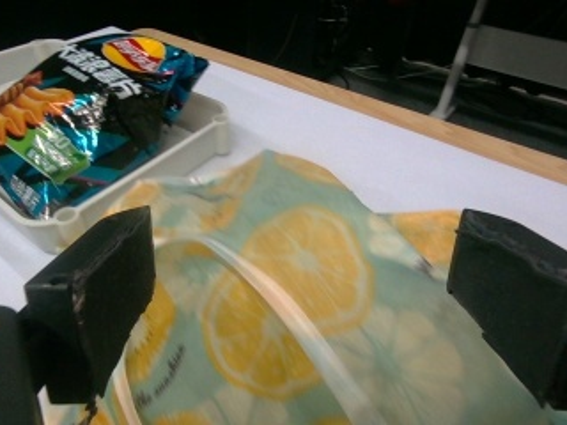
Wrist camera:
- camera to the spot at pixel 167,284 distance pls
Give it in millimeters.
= 152
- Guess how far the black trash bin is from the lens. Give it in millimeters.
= no black trash bin in view
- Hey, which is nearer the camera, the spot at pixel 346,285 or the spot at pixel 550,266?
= spot at pixel 550,266
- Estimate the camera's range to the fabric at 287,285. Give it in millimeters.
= 137
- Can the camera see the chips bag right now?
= yes
